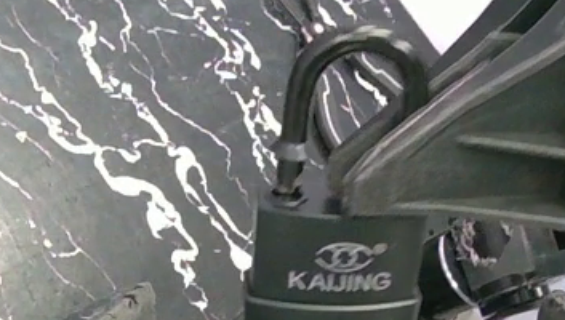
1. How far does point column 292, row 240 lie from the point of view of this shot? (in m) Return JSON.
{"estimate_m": 0.200}
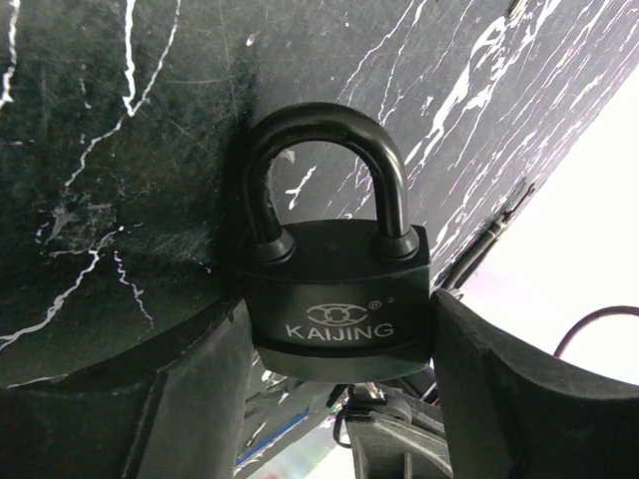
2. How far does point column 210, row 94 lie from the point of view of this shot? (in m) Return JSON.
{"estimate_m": 0.086}
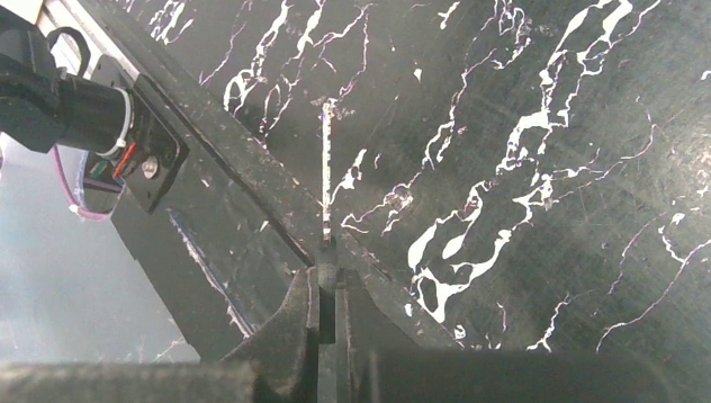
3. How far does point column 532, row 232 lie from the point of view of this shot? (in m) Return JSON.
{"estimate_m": 0.227}
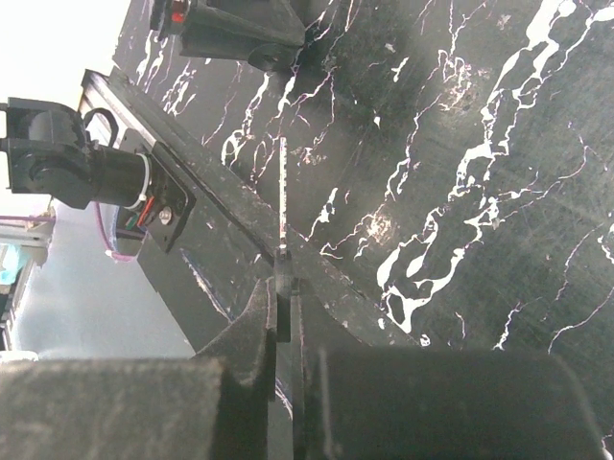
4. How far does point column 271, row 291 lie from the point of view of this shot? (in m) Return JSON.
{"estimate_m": 0.124}
